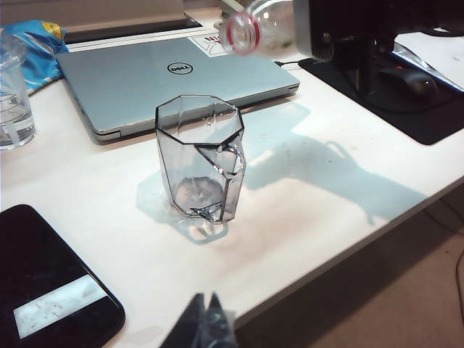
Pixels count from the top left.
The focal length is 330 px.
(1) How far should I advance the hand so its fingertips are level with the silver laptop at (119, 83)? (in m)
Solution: 0.412
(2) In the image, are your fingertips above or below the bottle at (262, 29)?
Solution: below
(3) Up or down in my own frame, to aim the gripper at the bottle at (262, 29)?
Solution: up
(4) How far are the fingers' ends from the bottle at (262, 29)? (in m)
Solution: 0.251
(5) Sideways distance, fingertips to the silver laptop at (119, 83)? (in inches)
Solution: left: 6.5
